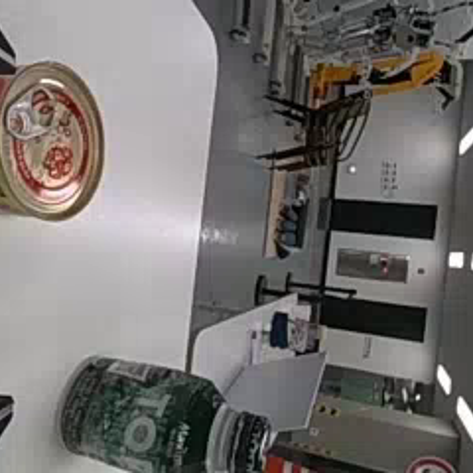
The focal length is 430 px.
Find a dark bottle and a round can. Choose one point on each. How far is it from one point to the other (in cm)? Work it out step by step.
Dark bottle: pixel (148, 420), depth ≈ 25.6 cm
Round can: pixel (24, 117), depth ≈ 18.9 cm
Offset in the image plane ≈ 17.0 cm
Depth offset = 25.6 − 18.9 = 6.7 cm
Total distance = √(offset in the image plane² + depth offset²) = √(17.0² + 6.7²) = 18.3 cm
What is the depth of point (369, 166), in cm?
842.7
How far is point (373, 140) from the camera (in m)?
8.391
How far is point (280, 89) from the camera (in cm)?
411.1
